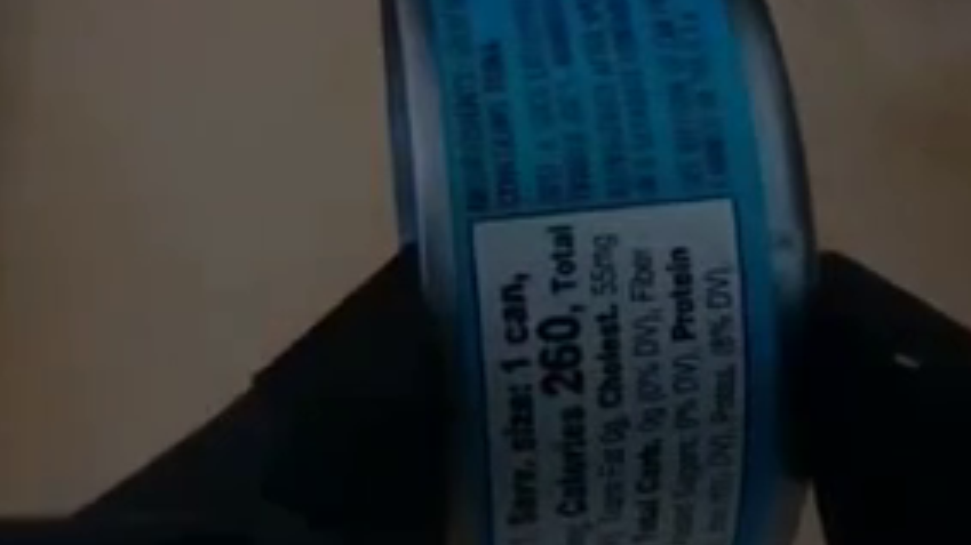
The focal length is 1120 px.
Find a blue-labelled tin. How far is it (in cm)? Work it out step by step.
Pixel: (591, 107)
Opposite edges: (419, 262), (808, 215)
Apparent size = √((808 − 419)² + (262 − 215)²) = 392 px
True size ≈ 3.4 cm
Distance = focal length × true size ÷ apparent size = 1120 × 3.4 ÷ 392 = 9.7 cm
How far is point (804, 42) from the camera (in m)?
0.23
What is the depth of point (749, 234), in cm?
9.6
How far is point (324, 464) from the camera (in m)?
0.06
